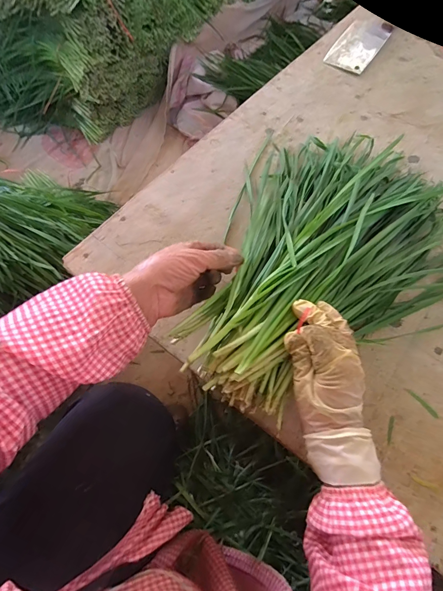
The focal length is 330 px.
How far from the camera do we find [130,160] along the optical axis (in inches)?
41.12

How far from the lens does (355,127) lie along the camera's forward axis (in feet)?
1.994

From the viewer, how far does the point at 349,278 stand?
39.7 centimetres

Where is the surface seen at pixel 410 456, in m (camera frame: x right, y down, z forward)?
(0.218, 0.185, 0.379)

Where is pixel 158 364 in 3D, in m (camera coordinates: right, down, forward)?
(-0.149, 0.162, 0.778)

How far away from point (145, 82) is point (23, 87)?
1.234 ft

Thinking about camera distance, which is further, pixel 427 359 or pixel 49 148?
pixel 49 148

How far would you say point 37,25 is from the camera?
34.00 inches

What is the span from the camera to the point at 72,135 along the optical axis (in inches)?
42.55

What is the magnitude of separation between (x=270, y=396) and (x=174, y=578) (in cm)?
20.4

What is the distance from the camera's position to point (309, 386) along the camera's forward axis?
12.13 inches

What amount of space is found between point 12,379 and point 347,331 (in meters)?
0.303

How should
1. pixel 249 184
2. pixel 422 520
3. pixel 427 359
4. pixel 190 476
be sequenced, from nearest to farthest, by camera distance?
pixel 422 520, pixel 427 359, pixel 249 184, pixel 190 476

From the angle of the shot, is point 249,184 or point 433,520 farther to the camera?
point 249,184

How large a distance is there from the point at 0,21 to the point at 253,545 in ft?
4.720

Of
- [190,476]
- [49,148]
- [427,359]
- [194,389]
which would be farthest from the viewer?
[49,148]

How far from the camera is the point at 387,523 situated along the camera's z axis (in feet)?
0.839

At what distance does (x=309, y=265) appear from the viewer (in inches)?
14.83

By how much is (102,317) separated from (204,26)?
1.166 metres

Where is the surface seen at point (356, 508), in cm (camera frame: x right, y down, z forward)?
(10.9, 17.2, 26.5)

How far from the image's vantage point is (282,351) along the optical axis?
1.151ft

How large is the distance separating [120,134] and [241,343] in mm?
1016

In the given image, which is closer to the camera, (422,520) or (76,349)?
(76,349)
